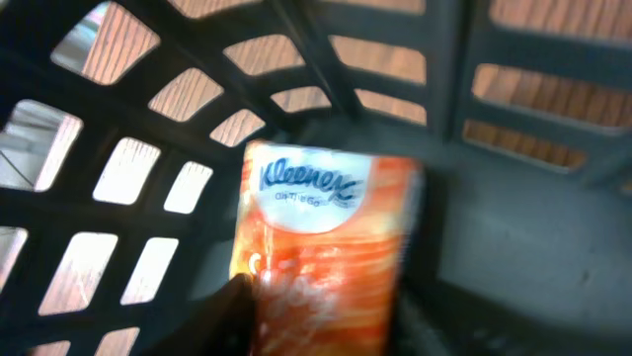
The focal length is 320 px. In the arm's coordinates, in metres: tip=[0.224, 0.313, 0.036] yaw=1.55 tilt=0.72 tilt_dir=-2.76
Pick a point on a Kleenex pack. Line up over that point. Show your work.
Kleenex pack: pixel (321, 258)
Where the gripper would land: (315, 292)
Error right in the picture ≈ 0.007 m
Error up in the picture ≈ 0.011 m
Picture right, in the arm's axes = (cos(yaw), sin(yaw)) = (cos(1.55), sin(1.55)) = (0.021, 1.000)
Picture up, in the arm's axes = (-sin(yaw), cos(yaw)) = (-1.000, 0.021)
Move = error right · picture right + error up · picture up = 0.007 · (0.021, 1.000) + 0.011 · (-1.000, 0.021) = (-0.011, 0.007) m
Target = tip + move = (0.224, 0.313) + (-0.011, 0.007) = (0.213, 0.320) m
Length of the move = √((-0.011)² + 0.007²) = 0.013 m
Lined up to begin with (within 0.02 m)? 0.013 < 0.02, so yes
